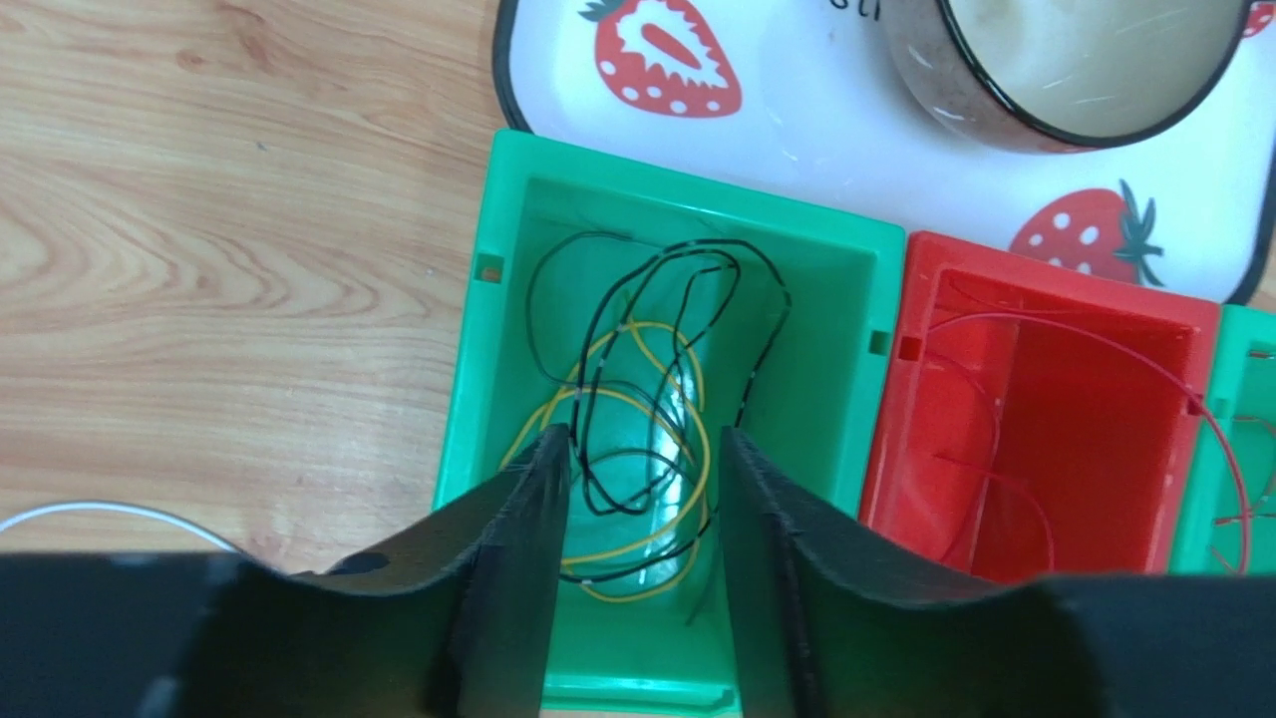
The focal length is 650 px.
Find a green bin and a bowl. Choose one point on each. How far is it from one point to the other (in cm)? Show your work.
Green bin: at (640, 654), depth ≈ 22.9 cm
Bowl: at (1048, 76), depth ≈ 26.0 cm
Difference in the image plane ≈ 27.6 cm
Depth difference = 26.0 - 22.9 = 3.1 cm
Total distance = √(difference in the image plane² + depth difference²) = √(27.6² + 3.1²) = 27.8 cm
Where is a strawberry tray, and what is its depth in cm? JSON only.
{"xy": [729, 91], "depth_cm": 25.0}
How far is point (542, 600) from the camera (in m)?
0.110
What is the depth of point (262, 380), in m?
0.225
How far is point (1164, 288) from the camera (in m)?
0.301
